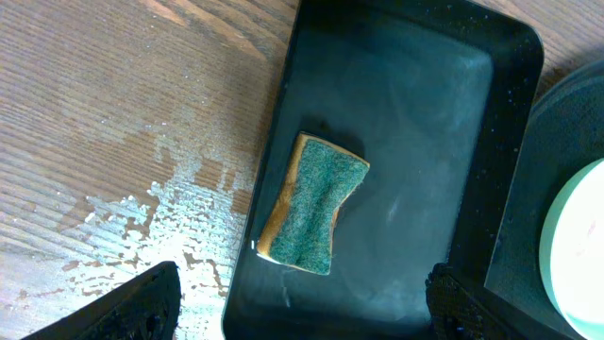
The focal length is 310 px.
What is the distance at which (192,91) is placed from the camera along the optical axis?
21.8 centimetres

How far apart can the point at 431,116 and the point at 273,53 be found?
5.45 inches

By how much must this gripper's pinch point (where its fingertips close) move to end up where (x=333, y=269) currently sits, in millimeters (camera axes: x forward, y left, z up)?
(151, -24, -46)

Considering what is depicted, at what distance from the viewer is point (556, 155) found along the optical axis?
0.917ft

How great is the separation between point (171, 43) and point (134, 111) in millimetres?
54

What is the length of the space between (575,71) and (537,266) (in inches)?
7.00

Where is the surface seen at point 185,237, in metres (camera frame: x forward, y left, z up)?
(0.225, 0.088, -0.049)

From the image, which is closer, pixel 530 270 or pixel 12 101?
pixel 12 101

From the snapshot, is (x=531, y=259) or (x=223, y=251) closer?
(x=223, y=251)

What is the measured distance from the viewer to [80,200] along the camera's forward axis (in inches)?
8.22

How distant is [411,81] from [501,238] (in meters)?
0.163

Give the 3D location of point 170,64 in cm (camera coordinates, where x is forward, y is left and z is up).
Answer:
(21.4, 9.5, 7.4)

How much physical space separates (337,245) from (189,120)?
147 mm

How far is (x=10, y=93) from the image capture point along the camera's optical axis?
0.196 m

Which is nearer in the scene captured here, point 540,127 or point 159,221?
point 159,221

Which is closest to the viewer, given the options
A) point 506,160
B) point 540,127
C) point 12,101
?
point 12,101

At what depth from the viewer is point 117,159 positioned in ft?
0.695

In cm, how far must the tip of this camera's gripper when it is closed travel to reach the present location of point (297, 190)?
11.5

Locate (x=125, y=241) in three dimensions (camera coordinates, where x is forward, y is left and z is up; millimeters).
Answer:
(217, 127, -50)

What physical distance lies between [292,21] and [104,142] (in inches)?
6.28

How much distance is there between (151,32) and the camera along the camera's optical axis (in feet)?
0.690

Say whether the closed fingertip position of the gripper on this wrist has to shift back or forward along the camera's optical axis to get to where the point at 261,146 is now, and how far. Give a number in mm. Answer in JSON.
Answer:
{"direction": "forward", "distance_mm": 136}

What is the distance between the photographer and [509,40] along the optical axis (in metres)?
0.237

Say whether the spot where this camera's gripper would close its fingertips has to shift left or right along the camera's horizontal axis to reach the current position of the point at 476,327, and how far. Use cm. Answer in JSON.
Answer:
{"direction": "right", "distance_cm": 4.0}

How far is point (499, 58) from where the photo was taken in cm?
25.1

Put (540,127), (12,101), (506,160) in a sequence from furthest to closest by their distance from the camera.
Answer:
(540,127) > (506,160) > (12,101)

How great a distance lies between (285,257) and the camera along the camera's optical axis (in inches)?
8.19
